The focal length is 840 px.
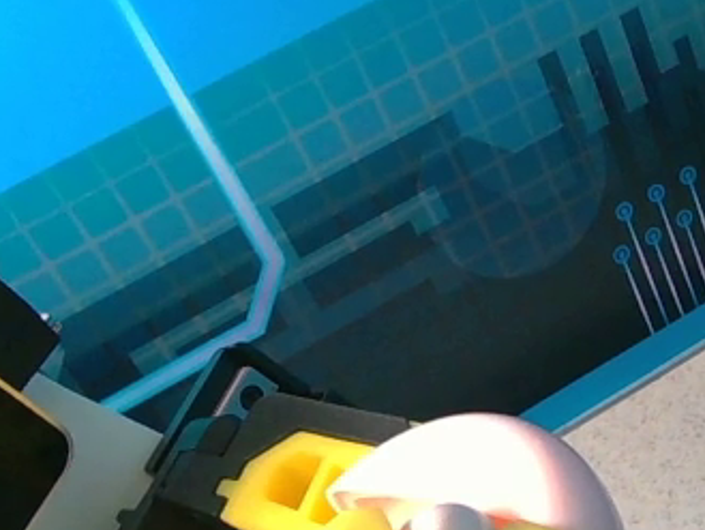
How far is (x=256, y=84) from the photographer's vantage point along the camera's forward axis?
0.680 meters

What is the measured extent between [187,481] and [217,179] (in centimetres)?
55.1

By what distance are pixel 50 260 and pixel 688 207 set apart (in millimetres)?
576

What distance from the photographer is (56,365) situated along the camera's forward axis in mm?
671

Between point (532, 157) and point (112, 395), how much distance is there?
41.9 cm

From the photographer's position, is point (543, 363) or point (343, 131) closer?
point (343, 131)

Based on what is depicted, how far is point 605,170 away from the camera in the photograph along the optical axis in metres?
0.761

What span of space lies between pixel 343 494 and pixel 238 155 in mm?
581

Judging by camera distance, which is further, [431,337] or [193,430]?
[431,337]

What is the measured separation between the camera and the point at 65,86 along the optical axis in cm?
65.5

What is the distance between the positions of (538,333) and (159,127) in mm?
393

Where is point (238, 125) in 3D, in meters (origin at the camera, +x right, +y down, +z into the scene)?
(-0.090, -0.112, 0.688)

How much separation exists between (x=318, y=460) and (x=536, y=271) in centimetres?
65.4

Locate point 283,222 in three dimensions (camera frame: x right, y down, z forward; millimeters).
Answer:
(-56, -36, 719)

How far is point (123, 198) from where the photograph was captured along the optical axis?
68.8 centimetres

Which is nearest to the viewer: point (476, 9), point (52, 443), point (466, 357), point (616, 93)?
point (52, 443)

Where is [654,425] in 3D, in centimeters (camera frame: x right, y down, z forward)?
(26.0, 13.9, 70.0)

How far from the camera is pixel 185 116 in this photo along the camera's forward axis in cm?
67.8

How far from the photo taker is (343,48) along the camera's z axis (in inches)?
26.94

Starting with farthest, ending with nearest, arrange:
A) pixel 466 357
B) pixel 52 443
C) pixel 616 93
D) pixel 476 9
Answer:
pixel 466 357 → pixel 616 93 → pixel 476 9 → pixel 52 443

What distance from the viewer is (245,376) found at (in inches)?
7.78

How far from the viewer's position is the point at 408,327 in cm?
77.1

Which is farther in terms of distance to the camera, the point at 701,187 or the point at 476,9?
the point at 701,187
